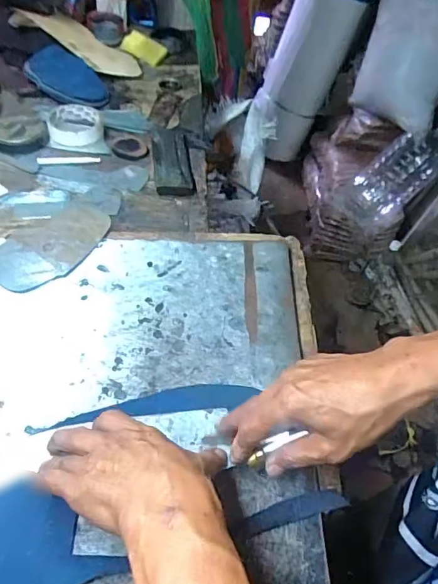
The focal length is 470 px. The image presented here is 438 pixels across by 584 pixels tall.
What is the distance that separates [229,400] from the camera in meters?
0.443

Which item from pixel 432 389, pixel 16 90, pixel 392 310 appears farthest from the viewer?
pixel 392 310

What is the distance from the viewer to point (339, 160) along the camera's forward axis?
75.68 inches

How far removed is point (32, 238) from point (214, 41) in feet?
2.280

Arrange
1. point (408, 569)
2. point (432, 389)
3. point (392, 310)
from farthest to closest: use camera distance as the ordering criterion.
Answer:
point (392, 310), point (408, 569), point (432, 389)

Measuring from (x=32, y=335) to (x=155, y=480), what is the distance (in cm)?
26.2

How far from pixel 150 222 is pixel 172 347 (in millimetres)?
220

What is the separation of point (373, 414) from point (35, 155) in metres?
0.603

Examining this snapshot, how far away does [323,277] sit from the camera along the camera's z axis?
1793mm

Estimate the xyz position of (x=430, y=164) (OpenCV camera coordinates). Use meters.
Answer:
(0.743, -0.447, 1.652)

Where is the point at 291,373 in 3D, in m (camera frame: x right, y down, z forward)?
(0.056, 0.063, 0.361)

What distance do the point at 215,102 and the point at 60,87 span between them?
37.0 cm

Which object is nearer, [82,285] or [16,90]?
[82,285]

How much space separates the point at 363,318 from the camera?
1733 mm

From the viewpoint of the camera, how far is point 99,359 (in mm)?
465

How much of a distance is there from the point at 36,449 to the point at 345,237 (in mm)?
1541

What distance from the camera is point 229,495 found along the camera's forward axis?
1.287ft

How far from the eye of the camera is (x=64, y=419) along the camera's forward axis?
0.425 m

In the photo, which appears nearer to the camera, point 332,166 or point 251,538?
point 251,538

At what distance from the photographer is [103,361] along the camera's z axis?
465 mm

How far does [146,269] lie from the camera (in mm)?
536

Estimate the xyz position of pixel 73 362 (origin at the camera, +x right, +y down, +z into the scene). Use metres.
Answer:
(-0.144, 0.069, 0.462)

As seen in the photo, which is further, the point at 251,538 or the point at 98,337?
the point at 98,337
